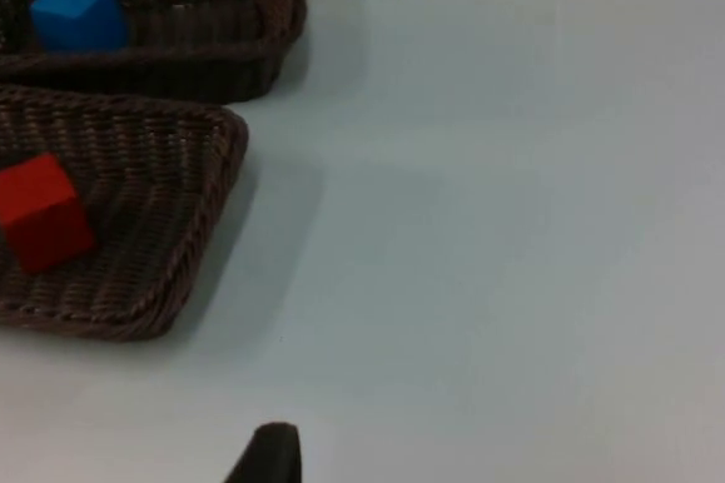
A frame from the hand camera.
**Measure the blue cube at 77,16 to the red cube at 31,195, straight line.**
~19.6 cm.

